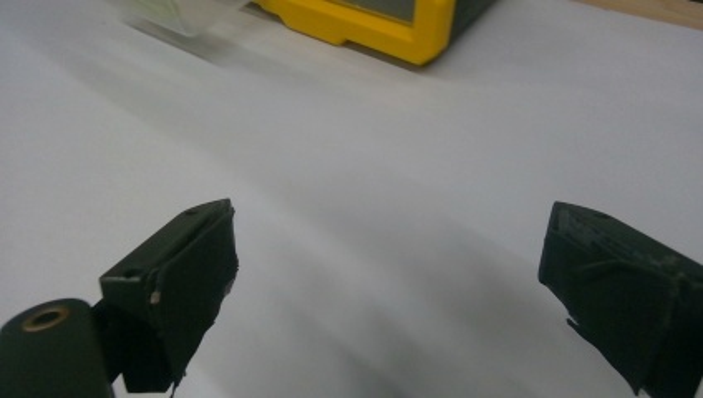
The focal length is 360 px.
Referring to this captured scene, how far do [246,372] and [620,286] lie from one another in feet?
0.408

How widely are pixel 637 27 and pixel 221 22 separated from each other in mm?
318

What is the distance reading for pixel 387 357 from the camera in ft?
0.450

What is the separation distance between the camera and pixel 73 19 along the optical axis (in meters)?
0.306

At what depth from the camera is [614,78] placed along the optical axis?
22.9 centimetres

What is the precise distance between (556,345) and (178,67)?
280 millimetres

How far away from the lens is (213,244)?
3.00 inches

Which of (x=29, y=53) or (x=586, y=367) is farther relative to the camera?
(x=29, y=53)

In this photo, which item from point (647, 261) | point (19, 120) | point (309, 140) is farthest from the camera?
point (19, 120)

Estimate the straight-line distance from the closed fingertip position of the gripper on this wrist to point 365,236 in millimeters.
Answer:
58

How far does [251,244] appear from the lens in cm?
16.9

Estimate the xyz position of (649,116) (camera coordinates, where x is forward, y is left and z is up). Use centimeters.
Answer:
(20.8, -17.3, 4.7)

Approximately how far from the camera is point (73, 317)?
60mm

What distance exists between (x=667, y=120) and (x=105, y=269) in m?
0.308

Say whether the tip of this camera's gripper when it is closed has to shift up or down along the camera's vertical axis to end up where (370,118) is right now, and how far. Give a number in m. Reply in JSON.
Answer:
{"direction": "up", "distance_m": 0.055}

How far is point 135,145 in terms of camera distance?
0.695 feet

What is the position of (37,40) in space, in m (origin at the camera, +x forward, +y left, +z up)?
(0.285, 0.250, 0.126)

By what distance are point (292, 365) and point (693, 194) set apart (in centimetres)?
20.4

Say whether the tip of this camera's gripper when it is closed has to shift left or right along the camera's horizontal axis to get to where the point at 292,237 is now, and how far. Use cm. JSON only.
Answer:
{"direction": "left", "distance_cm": 3.6}

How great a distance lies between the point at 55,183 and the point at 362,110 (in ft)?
0.582

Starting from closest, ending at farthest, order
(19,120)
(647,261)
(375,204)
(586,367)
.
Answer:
(647,261) → (586,367) → (375,204) → (19,120)

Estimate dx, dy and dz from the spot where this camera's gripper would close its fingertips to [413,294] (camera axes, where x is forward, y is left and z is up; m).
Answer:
(0.039, -0.018, -0.034)

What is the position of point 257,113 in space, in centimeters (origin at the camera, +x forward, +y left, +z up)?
(22.4, 5.8, 5.3)

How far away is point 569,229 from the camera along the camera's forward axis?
3.08 inches

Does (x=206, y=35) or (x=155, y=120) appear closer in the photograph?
(x=155, y=120)

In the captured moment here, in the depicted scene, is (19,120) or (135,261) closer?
(135,261)

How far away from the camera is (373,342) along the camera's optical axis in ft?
0.462
